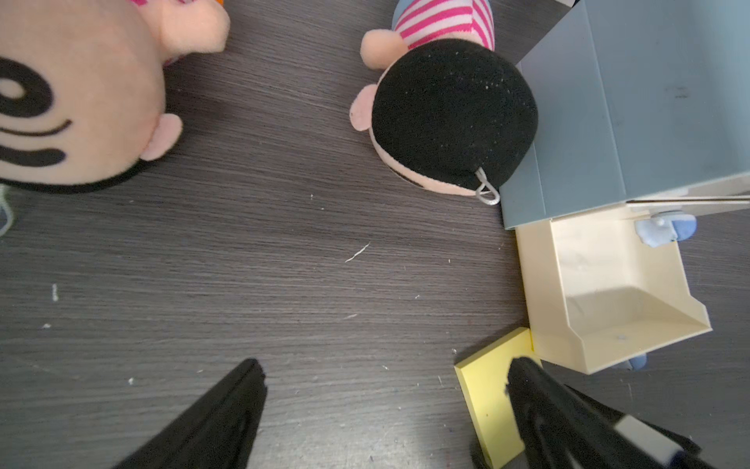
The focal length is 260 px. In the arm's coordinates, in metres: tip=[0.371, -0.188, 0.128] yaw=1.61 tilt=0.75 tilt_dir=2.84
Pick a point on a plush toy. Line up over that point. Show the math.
Plush toy: pixel (446, 113)
Where the gripper would land: (338, 331)
Error right in the picture: about 0.045 m
Error up in the picture: about 0.120 m
Picture right, in the arm's axes = (cos(yaw), sin(yaw)) = (cos(1.61), sin(1.61)) = (-0.039, 0.999)
Picture up, in the arm's axes = (-sin(yaw), cos(yaw)) = (-0.999, -0.039)
Move = error right * picture right + error up * picture up = 0.045 * (-0.039, 0.999) + 0.120 * (-0.999, -0.039) = (-0.122, 0.040) m
New position = tip + move = (0.371, -0.188) + (-0.122, 0.040) = (0.249, -0.148) m
Distance to move = sqrt((-0.122)^2 + 0.040^2) = 0.128 m
Lined up before moving (within 0.02 m)? 0.128 >= 0.02, so no
